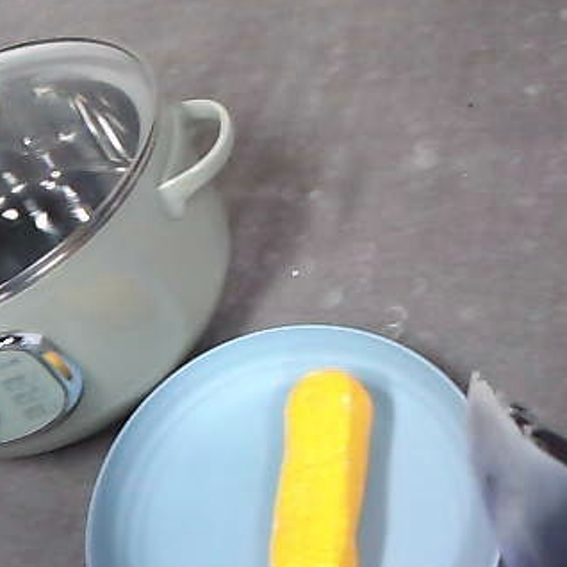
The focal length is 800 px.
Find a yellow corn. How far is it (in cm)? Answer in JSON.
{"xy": [323, 505], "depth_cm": 35.3}
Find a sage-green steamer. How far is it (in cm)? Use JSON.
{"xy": [131, 284], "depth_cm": 40.8}
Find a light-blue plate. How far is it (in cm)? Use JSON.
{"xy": [182, 514], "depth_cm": 41.1}
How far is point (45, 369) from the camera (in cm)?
39.2
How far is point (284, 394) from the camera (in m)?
0.436
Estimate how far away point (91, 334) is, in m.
0.403
